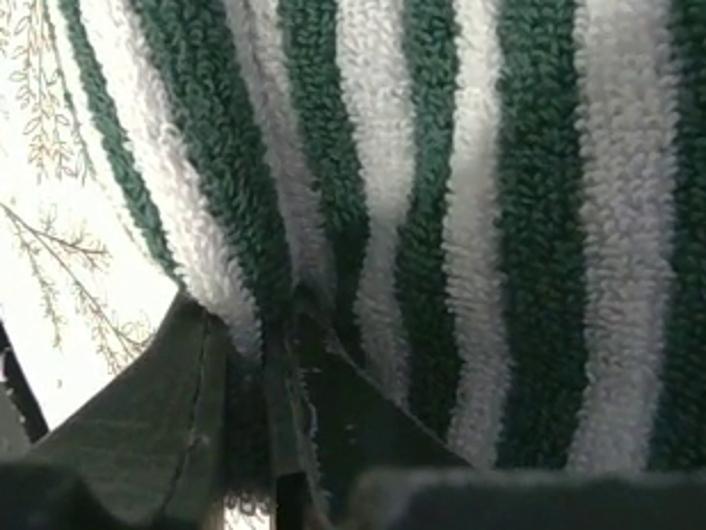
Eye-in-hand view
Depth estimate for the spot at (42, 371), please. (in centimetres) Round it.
23

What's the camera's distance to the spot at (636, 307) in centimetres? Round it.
10

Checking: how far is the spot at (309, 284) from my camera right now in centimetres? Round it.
14

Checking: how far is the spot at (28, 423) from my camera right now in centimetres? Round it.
24

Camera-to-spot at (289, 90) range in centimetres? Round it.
13

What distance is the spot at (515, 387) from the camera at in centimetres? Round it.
12

